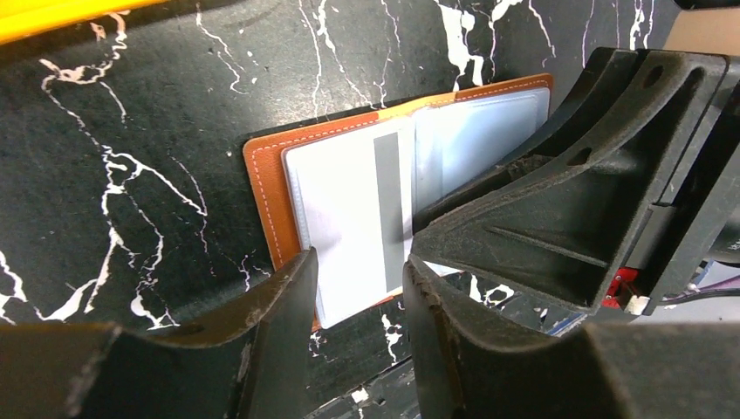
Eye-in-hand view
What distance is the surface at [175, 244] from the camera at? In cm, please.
It's roughly 15.0 centimeters from the lens.
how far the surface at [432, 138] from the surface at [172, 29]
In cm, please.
Around 11.0 centimeters, point to point.
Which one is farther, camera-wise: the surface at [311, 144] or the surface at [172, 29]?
The surface at [311, 144] is further.
